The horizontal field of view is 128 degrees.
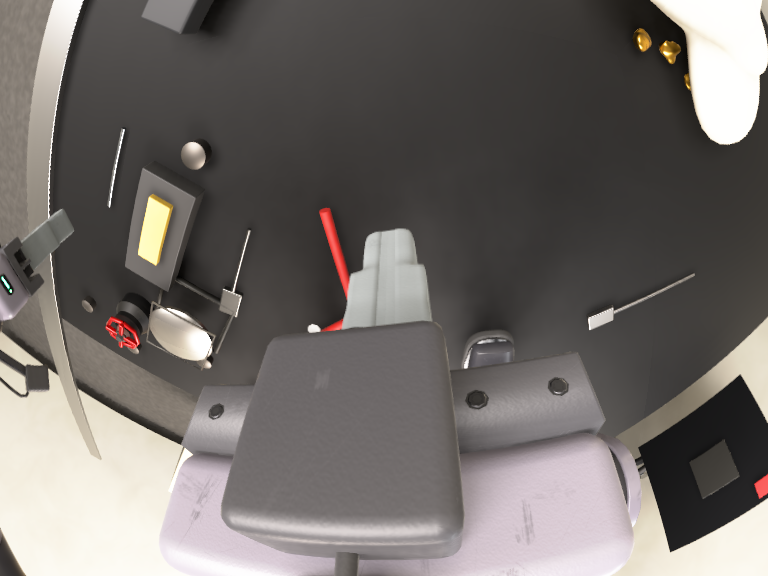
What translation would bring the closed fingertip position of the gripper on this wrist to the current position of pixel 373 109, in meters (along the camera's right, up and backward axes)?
(-0.017, 0.202, -0.222)

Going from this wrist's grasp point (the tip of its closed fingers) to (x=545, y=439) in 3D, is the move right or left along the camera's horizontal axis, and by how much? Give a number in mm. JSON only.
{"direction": "right", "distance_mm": 27}

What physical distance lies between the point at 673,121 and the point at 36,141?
1047mm

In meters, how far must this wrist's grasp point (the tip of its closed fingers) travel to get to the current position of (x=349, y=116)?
0.304

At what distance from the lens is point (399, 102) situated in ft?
1.226

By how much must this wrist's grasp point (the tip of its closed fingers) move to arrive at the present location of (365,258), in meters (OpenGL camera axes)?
(-0.012, -0.003, 0.023)

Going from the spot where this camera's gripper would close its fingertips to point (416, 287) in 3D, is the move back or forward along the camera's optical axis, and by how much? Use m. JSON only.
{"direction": "back", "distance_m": 0.044}

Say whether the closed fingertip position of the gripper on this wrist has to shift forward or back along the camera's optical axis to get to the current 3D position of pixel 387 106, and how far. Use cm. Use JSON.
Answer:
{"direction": "forward", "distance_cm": 22.0}

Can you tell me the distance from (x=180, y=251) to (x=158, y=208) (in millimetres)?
89

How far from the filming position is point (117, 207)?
0.456 meters

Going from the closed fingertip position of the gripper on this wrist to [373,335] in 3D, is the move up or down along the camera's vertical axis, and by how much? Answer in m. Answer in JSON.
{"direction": "down", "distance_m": 0.022}

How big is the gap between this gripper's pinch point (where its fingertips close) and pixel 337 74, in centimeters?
31.4

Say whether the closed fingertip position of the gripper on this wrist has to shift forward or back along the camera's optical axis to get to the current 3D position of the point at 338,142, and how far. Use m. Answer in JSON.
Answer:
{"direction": "forward", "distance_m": 0.250}

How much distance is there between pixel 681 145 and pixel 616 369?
54.3cm

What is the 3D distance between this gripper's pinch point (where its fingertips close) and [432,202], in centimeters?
32.2

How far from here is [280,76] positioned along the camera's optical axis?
1.153 feet

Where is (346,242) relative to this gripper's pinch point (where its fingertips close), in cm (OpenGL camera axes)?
(-5.9, 5.2, -34.3)

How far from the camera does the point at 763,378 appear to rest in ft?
3.332

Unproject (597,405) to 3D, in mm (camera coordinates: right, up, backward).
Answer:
(43, -24, -58)

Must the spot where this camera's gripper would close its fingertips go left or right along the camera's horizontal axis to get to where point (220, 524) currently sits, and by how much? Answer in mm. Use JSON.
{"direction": "left", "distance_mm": 36}
